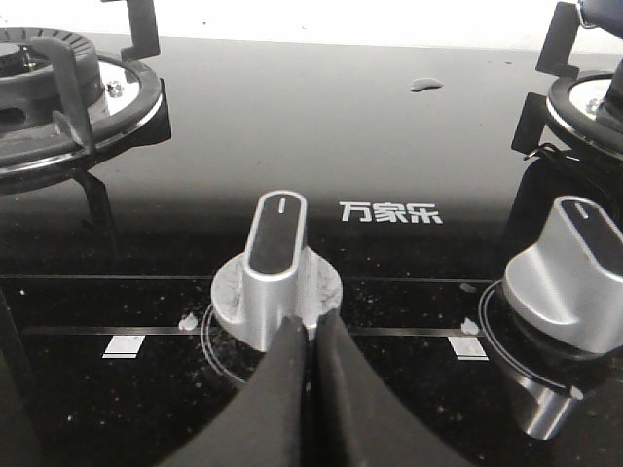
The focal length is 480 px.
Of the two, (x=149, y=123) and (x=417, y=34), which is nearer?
(x=149, y=123)

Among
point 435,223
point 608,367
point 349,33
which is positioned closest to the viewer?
point 608,367

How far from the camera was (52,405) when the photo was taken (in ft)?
0.465

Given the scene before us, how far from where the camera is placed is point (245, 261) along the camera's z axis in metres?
0.134

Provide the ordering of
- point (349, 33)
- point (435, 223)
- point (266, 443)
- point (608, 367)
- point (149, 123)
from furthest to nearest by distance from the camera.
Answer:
point (349, 33) > point (149, 123) > point (435, 223) > point (608, 367) > point (266, 443)

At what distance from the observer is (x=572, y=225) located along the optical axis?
160 millimetres

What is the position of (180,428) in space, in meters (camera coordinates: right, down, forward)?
(-0.037, 0.061, 0.137)

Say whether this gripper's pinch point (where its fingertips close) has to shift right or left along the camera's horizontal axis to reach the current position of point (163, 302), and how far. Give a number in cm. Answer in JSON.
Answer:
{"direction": "left", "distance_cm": 5.4}

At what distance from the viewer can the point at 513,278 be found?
0.543 feet

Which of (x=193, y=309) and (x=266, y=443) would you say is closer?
(x=266, y=443)

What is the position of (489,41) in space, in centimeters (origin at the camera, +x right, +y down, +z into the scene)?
(20.1, -19.6, 55.0)

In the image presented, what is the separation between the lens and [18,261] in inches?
7.57

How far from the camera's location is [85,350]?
0.520 feet

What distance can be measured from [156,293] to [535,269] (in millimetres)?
136

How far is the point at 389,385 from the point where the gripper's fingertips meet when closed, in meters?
0.048

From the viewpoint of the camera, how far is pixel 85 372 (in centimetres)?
15.1

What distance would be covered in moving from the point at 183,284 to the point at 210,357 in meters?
0.038

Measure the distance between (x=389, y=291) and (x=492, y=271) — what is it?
0.046 m

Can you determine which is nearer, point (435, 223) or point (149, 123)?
point (435, 223)

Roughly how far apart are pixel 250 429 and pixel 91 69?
0.288 m

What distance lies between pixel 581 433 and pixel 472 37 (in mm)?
495

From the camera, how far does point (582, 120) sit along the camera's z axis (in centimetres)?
31.1

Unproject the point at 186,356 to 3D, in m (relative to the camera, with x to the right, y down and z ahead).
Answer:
(-0.041, 0.047, 0.158)

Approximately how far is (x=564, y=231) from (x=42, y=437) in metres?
0.170

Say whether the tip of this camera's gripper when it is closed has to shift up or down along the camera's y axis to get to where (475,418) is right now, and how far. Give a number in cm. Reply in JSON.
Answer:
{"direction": "down", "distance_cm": 2.8}

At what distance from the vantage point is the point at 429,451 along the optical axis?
0.064 metres

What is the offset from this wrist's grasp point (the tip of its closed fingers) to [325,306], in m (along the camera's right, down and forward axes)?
(0.005, -0.003, 0.036)
